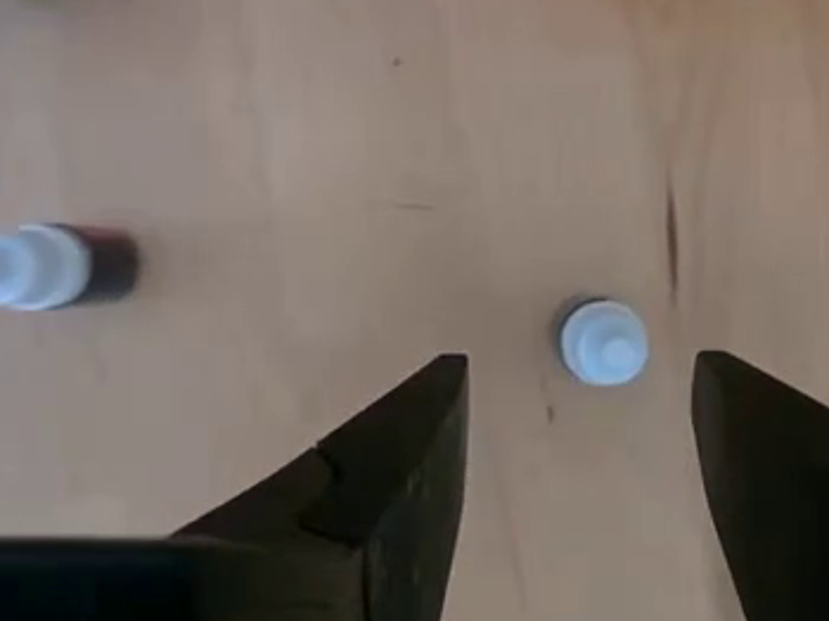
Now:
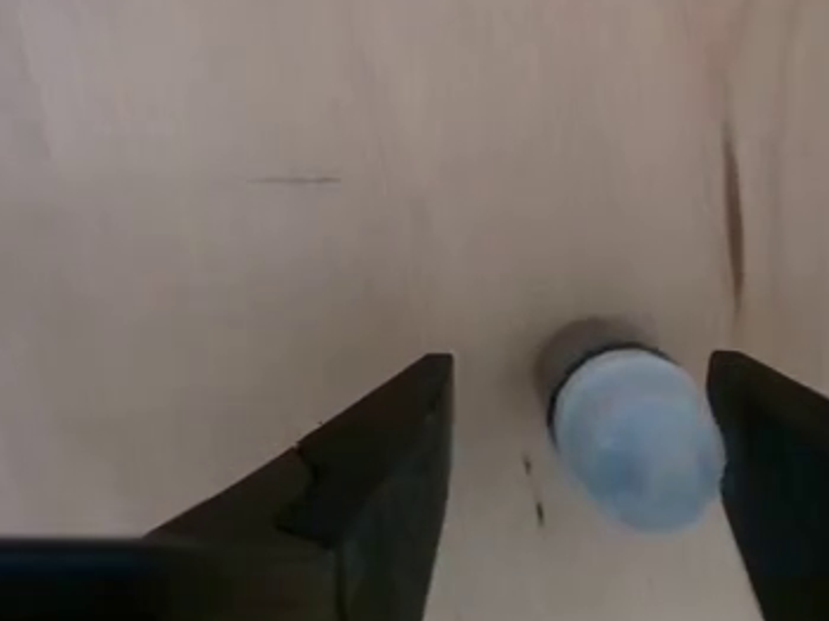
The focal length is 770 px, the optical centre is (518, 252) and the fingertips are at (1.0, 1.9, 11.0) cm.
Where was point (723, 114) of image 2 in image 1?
[666, 177]
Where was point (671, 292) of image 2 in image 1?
[632, 281]
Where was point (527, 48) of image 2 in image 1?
[550, 133]
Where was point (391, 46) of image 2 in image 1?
[469, 129]
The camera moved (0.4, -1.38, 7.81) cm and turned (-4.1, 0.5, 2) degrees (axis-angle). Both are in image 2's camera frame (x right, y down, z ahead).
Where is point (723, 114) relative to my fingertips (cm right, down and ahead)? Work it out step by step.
In image 1: (666, 177)
Lens distortion: small
Without the rotation = (666, 177) rotated by (4.1, -0.5, -2) degrees = (657, 116)
Disparity in x = 657 - 723 = -66 px
Pixels from centre = 657 - 518 = 139 px
Depth = (focal length * move right - pixels from centre * move ahead) / disparity = (770 * 0.4 - 139 * 7.81) / (-66) = (308 - 1085.59) / (-66) = -777.59 / (-66) = 11.8 cm
Right of the camera = (x - centre x) * depth / focal length = (723 - 518) * 11.8 / 770 = 3.1 cm
Down from the camera = (y - centre y) * depth / focal length = (114 - 252) * 11.8 / 770 = -2.1 cm
Offset = (right, down, depth) - fingertips = (3.1, -2.1, 11.8) - (1.0, 1.9, 11.0) = (2.1, -4.0, 0.8) cm
Between the fingers? no
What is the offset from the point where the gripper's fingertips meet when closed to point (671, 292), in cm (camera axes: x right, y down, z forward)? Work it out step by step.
In image 1: (632, 281)
Lens distortion: small
Without the rotation = (632, 281) rotated by (4.1, -0.5, -2) degrees = (625, 222)
Disparity in y = 222 - 292 = -70 px
Pixels from centre = 222 - 252 = -30 px
Depth = (focal length * move down - pixels from centre * move ahead) / disparity = (770 * (-1.38) - (-30) * 7.81) / (-70) = (-1062.6 - (-234.3)) / (-70) = -828.3 / (-70) = 11.8 cm
Right of the camera = (x - centre x) * depth / focal length = (671 - 518) * 11.8 / 770 = 2.3 cm
Down from the camera = (y - centre y) * depth / focal length = (292 - 252) * 11.8 / 770 = 0.6 cm
Offset = (right, down, depth) - fingertips = (2.3, 0.6, 11.8) - (1.0, 1.9, 11.0) = (1.3, -1.3, 0.8) cm
Between the fingers? maybe
